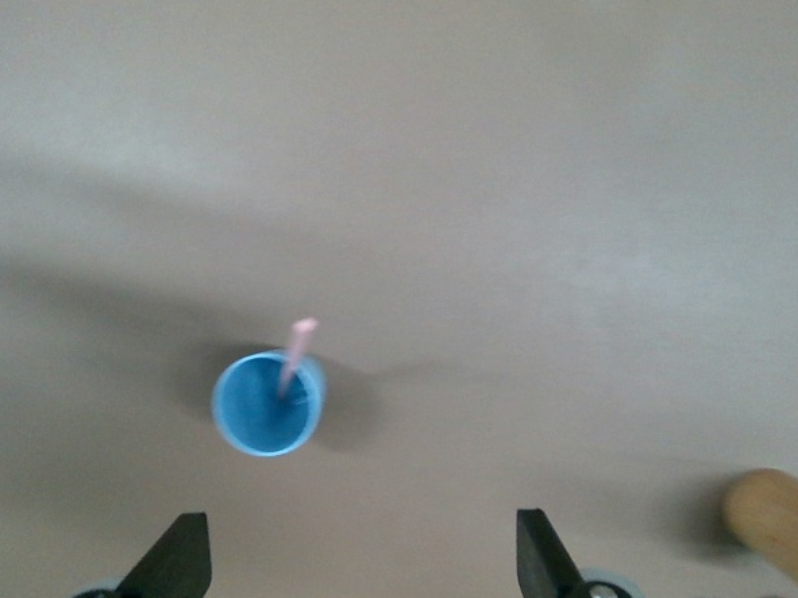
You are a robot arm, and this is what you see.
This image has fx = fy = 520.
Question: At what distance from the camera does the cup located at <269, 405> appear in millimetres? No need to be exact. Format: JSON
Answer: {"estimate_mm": 478}

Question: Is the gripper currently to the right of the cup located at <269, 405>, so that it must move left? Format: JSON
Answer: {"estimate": true}

